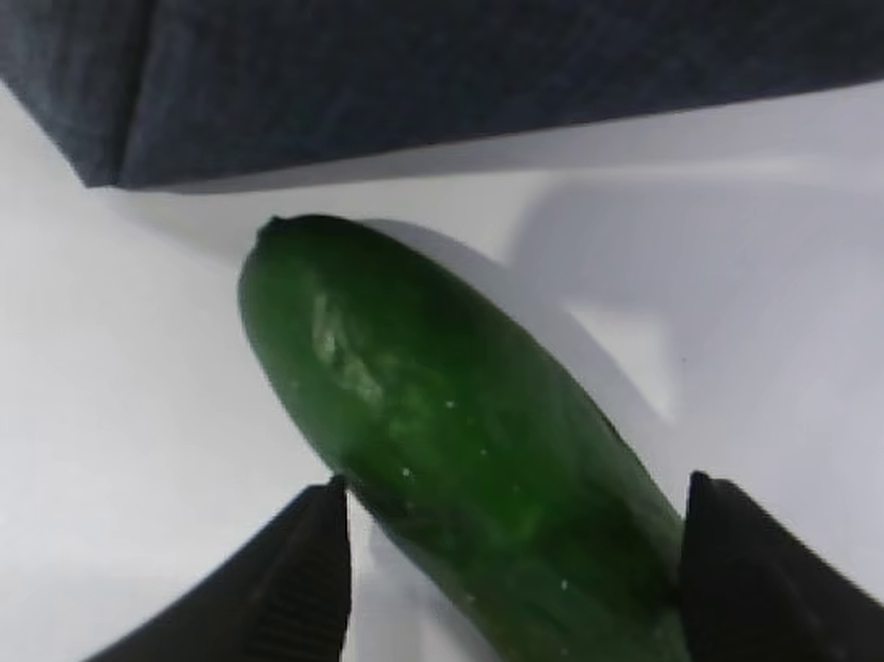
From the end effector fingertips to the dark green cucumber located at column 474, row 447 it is 17 mm.
